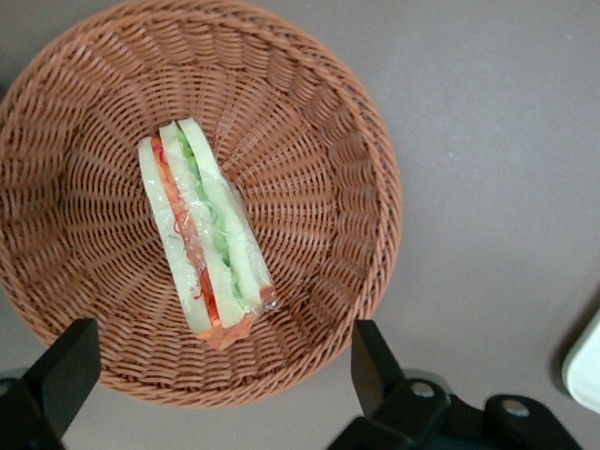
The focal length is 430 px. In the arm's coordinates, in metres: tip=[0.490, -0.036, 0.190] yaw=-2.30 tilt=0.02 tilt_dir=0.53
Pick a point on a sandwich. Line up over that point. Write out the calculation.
Sandwich: at (205, 230)
Where the gripper would land: (241, 256)
Error right in the image ≈ -0.023 m
Error up in the image ≈ 0.013 m
Image right, in the arm's axes = (cos(yaw), sin(yaw)) = (cos(-2.30), sin(-2.30)) = (-0.666, -0.746)
Image up, in the arm's axes = (-sin(yaw), cos(yaw)) = (0.746, -0.666)
Move = error right × image right + error up × image up = -0.023 × (-0.666, -0.746) + 0.013 × (0.746, -0.666) = (0.025, 0.008) m
Goal = tip + move = (0.490, -0.036) + (0.025, 0.008) = (0.515, -0.028) m
Distance to move = √(0.025² + 0.008²) = 0.026 m
Lined up before the move (within 0.02 m)? 0.026 ≥ 0.02, so no
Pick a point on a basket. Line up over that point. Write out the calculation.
Basket: at (69, 138)
Where the gripper would land: (241, 256)
Error right in the image ≈ -0.137 m
Error up in the image ≈ 0.064 m
Image right, in the arm's axes = (cos(yaw), sin(yaw)) = (cos(-2.30), sin(-2.30)) = (-0.666, -0.746)
Image up, in the arm's axes = (-sin(yaw), cos(yaw)) = (0.746, -0.666)
Move = error right × image right + error up × image up = -0.137 × (-0.666, -0.746) + 0.064 × (0.746, -0.666) = (0.139, 0.060) m
Goal = tip + move = (0.490, -0.036) + (0.139, 0.060) = (0.629, 0.024) m
Distance to move = √(0.139² + 0.060²) = 0.151 m
Lined up before the move (within 0.02 m)? 0.151 ≥ 0.02, so no
